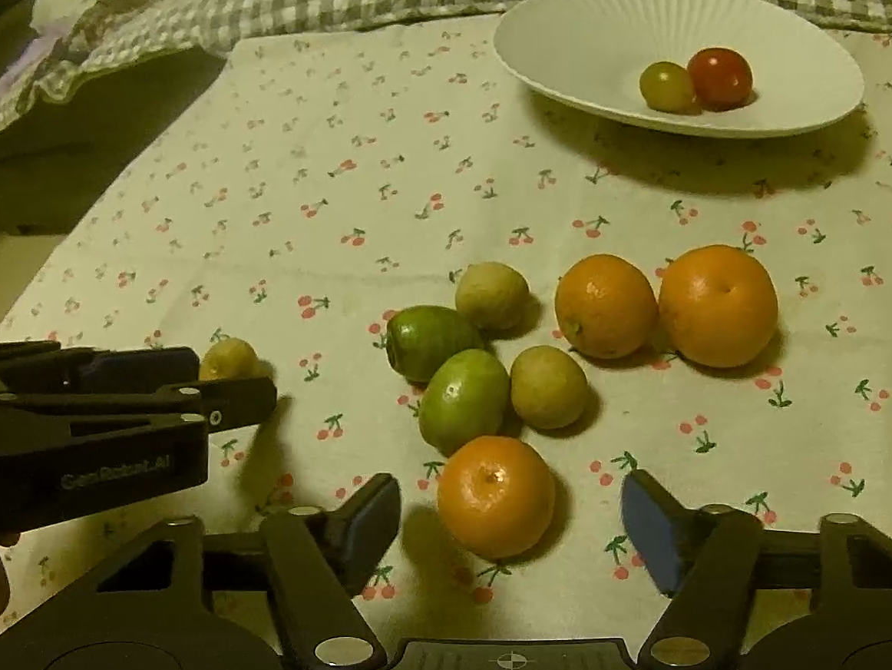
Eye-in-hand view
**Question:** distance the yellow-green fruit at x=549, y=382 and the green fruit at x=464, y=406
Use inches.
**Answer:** About 1.1 inches apart.

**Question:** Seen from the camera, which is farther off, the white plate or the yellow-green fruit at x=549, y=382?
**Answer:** The white plate sits farther back.

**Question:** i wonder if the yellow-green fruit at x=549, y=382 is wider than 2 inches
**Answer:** No

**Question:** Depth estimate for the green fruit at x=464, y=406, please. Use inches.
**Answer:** That's 6.9 inches.

